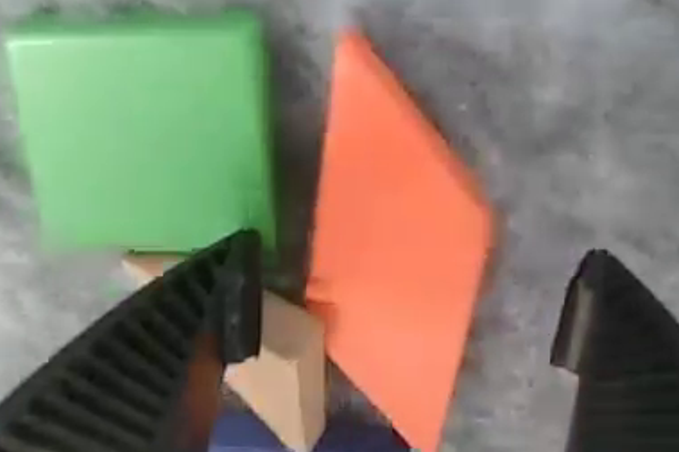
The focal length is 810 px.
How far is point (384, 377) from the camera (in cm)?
13.6
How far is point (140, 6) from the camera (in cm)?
11.6
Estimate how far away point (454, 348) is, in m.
0.132
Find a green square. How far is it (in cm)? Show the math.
Position in the image: (146, 106)
Opposite edges: (22, 138), (269, 128)
Size in pixels = √((269 - 22)² + (138 - 128)²) = 247 px
Physical size ≈ 3.7 cm
Distance = focal length × physical size / size in pixels = 810 × 3.7 / 247 = 12.1 cm
